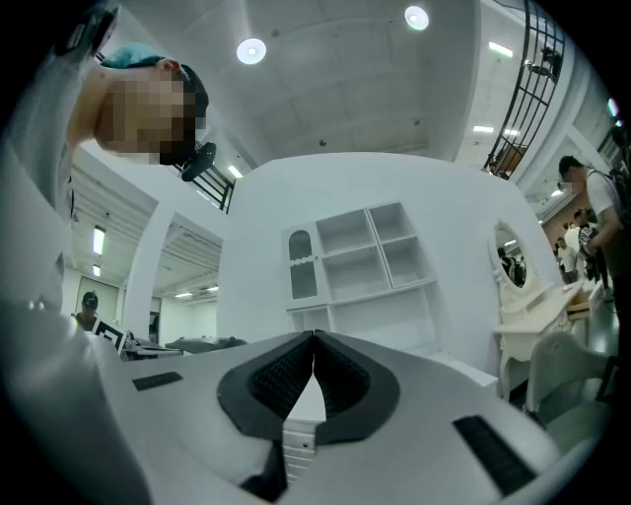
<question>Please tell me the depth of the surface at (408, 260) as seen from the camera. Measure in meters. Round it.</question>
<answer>1.03</answer>
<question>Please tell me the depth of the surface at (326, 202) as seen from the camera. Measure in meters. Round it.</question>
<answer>1.44</answer>
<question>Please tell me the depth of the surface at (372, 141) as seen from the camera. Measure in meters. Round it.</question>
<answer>3.57</answer>
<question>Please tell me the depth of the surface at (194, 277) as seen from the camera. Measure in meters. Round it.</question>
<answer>2.65</answer>
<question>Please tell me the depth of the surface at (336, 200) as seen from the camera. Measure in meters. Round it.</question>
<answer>1.42</answer>
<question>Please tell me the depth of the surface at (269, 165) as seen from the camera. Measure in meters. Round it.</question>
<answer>2.06</answer>
